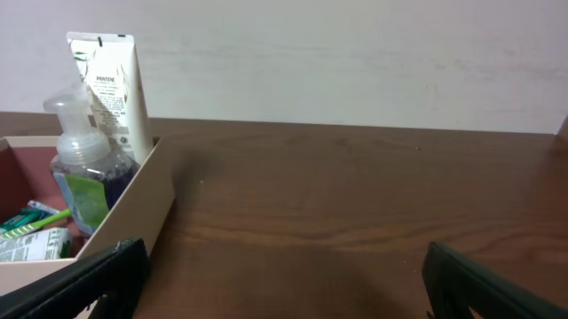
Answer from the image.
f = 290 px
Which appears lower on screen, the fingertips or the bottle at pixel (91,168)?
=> the fingertips
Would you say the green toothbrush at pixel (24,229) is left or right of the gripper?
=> left
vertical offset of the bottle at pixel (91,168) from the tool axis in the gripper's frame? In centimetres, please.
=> down 5.0 centimetres
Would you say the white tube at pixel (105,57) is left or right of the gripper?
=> left
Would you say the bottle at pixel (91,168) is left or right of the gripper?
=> left
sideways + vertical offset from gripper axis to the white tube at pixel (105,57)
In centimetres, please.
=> left 17.2 centimetres; up 4.6 centimetres
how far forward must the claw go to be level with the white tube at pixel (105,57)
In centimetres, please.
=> approximately 21.9 centimetres
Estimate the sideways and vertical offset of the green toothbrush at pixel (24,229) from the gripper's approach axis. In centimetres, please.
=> left 28.2 centimetres; down 13.0 centimetres
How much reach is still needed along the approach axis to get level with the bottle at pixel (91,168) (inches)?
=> approximately 6.6 inches
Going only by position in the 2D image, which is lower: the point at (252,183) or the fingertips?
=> the fingertips
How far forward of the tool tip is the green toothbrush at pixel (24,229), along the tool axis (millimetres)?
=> approximately 177 millimetres
